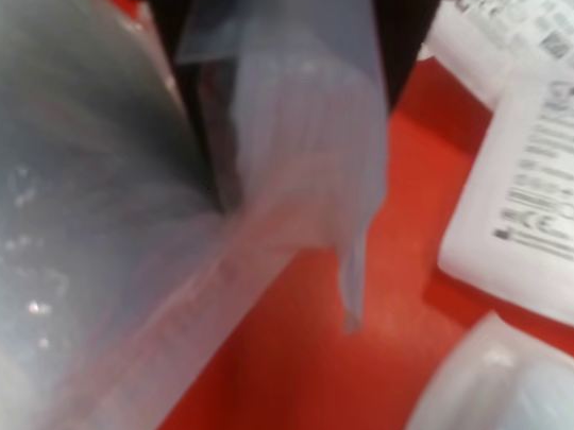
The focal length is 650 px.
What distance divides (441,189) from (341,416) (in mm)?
82

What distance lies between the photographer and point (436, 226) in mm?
208

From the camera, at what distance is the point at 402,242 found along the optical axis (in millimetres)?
205

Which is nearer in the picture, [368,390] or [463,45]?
[368,390]

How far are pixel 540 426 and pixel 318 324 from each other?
0.207 ft

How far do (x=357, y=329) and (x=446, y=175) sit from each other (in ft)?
0.209

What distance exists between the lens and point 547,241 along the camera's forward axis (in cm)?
17.7

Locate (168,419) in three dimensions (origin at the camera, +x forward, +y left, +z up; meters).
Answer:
(0.163, 0.030, -0.051)

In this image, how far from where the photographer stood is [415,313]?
193mm

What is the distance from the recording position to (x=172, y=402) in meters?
0.161

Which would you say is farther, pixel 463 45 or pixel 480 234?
pixel 463 45

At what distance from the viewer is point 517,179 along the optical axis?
184 millimetres

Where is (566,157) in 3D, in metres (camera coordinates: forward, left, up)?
(0.186, -0.078, 0.016)

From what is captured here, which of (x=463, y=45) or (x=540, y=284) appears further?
(x=463, y=45)

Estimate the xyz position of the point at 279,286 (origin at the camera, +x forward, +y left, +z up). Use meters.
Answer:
(0.194, 0.002, -0.021)

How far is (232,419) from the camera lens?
0.173 metres

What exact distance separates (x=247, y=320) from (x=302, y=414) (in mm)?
30

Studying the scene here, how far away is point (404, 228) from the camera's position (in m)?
0.207

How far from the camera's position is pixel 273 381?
179mm

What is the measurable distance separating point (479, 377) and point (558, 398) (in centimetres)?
2.1
